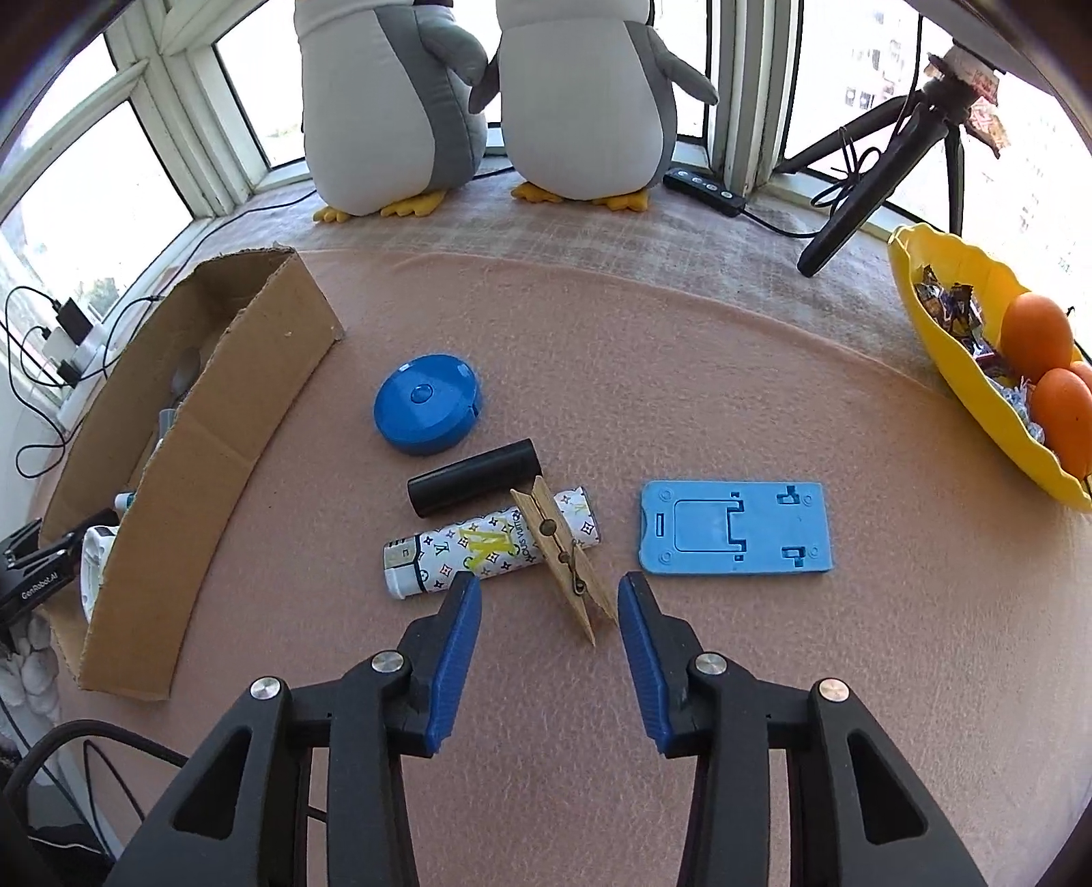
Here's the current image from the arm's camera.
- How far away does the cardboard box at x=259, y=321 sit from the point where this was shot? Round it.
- I'd estimate 0.16 metres.
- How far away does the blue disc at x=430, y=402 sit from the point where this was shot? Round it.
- I'd estimate 0.18 metres.
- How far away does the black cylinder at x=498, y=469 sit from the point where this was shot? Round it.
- I'd estimate 0.16 metres.
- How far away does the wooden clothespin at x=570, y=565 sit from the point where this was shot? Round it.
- I'd estimate 0.14 metres.
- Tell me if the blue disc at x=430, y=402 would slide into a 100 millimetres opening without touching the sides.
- yes
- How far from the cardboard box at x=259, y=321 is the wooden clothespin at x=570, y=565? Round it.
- About 0.18 metres, straight-line.
